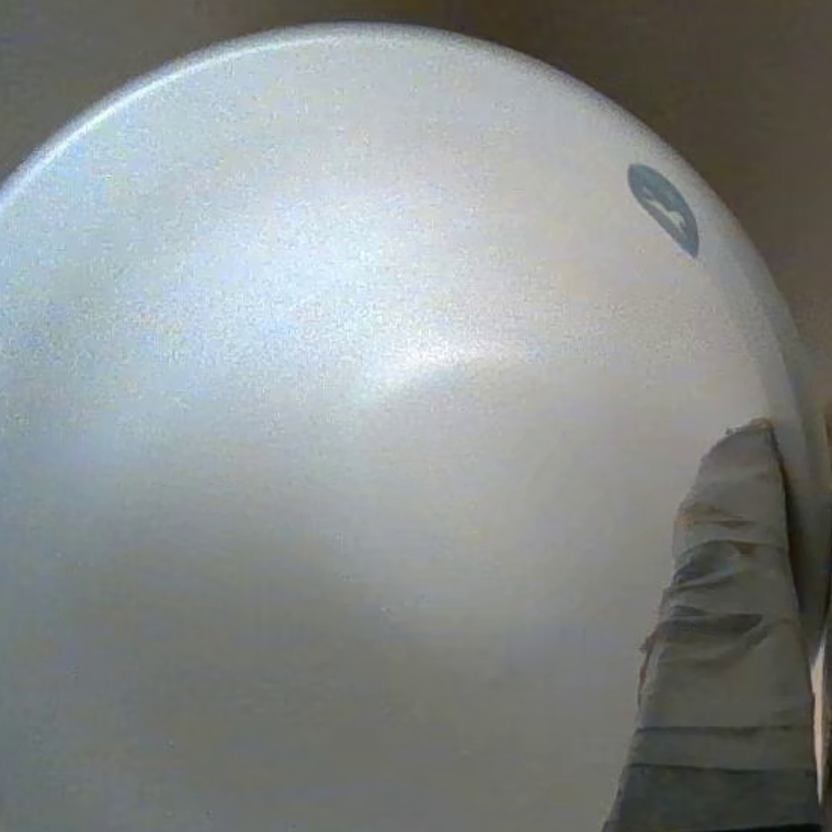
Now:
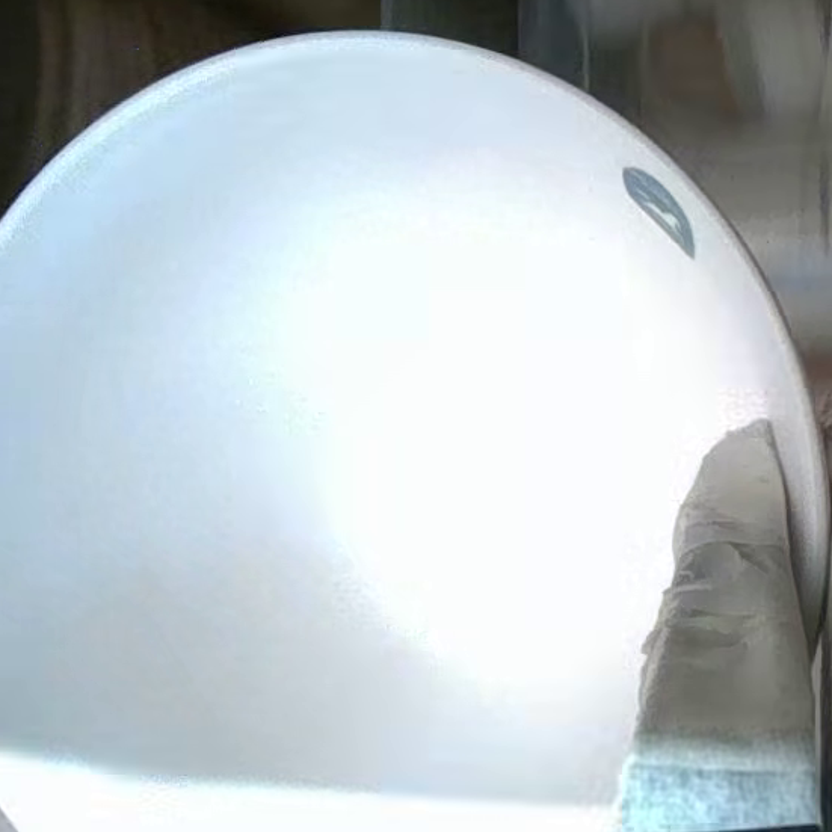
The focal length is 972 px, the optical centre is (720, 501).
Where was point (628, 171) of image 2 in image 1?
moved
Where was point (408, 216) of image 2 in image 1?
moved
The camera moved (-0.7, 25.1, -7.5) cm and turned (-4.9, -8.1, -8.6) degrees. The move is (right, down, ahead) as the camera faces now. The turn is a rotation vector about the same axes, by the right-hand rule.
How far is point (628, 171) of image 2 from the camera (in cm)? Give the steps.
Match in image 1: it moved, so can't triangulate
Depth by eye ≈ 12.2 cm
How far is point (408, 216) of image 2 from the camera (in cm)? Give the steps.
Match in image 1: it moved, so can't triangulate
Depth by eye ≈ 14.0 cm
